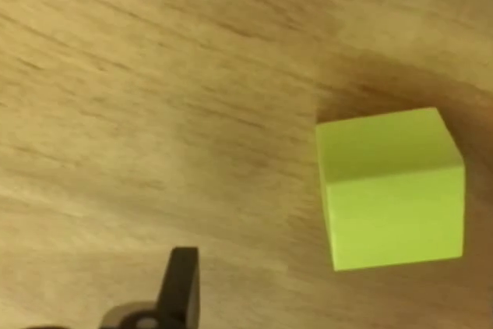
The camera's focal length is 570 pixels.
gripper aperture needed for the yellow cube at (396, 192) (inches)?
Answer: I'd say 1.4 inches.
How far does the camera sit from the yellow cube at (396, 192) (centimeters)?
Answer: Roughly 14.0 centimeters from the viewpoint.
